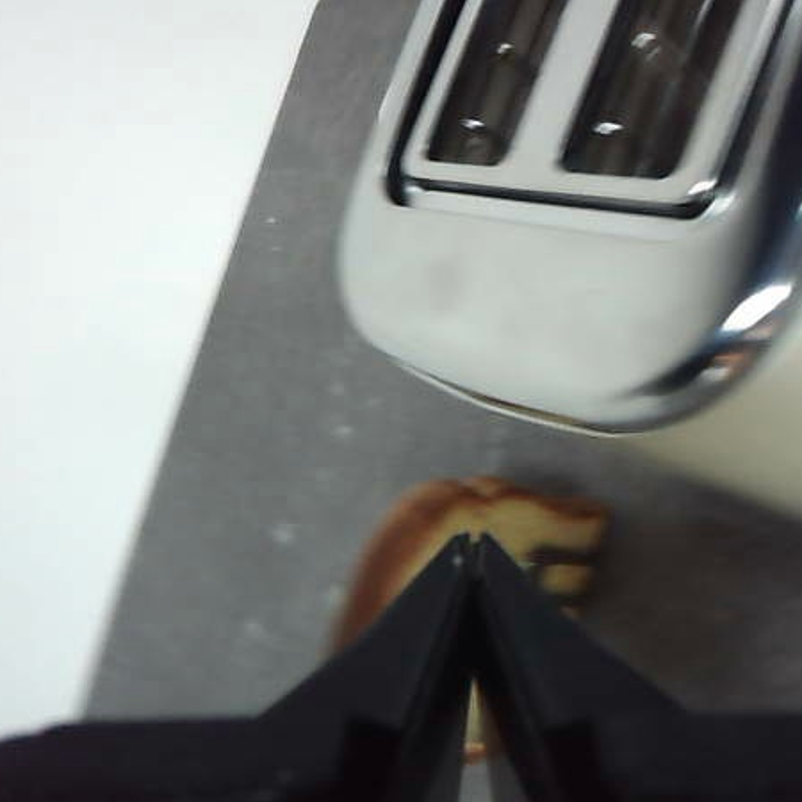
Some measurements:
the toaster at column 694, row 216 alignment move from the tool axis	right by 4 cm, up by 5 cm
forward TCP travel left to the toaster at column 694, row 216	5 cm
